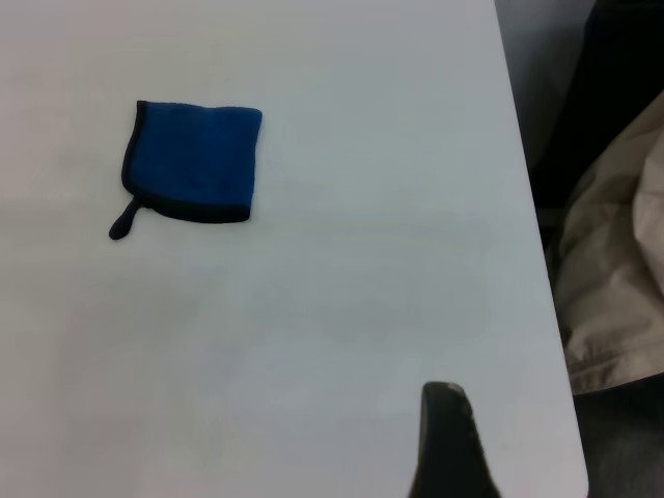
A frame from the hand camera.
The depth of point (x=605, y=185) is 755 mm.
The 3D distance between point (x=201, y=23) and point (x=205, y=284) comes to 302 mm.
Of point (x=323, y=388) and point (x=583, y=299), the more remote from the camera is point (x=583, y=299).
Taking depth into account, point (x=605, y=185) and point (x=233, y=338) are 504 mm apart.
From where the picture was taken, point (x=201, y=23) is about 655 mm away.
